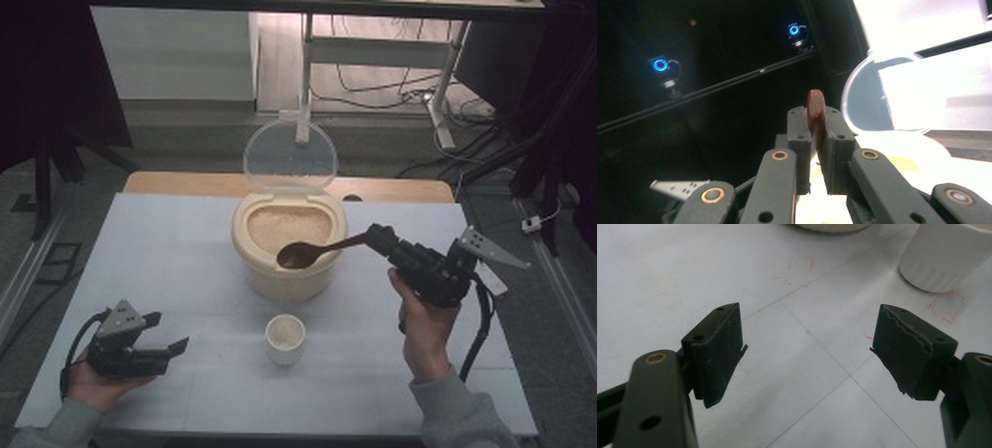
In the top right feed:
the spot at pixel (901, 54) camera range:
0.286 meters
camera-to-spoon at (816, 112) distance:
0.092 meters
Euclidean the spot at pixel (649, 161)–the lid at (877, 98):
1.214 meters
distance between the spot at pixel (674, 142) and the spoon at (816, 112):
1.257 meters
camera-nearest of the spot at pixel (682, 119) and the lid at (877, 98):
the lid at (877, 98)
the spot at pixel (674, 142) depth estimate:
1.134 meters
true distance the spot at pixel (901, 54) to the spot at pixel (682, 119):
1.171 meters
